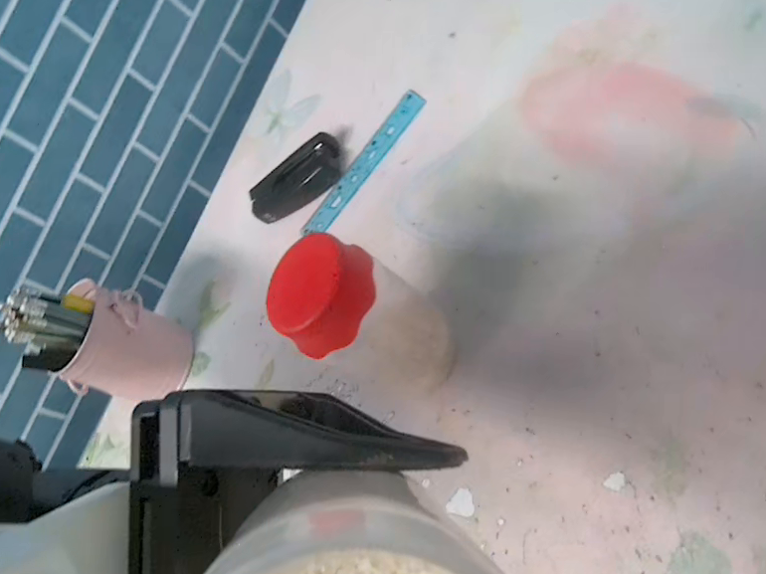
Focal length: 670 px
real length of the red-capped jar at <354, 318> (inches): 5
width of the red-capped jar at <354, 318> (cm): 7
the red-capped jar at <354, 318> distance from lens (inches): 16
